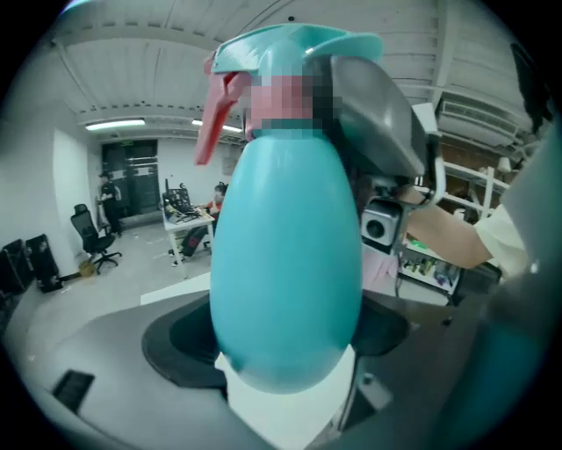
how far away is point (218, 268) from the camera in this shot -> 6.6 cm
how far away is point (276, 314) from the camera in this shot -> 5.2 cm
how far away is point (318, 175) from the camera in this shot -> 6.1 cm
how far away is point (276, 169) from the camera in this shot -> 6.1 cm
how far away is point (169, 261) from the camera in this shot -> 174.4 cm
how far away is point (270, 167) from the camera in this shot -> 6.3 cm
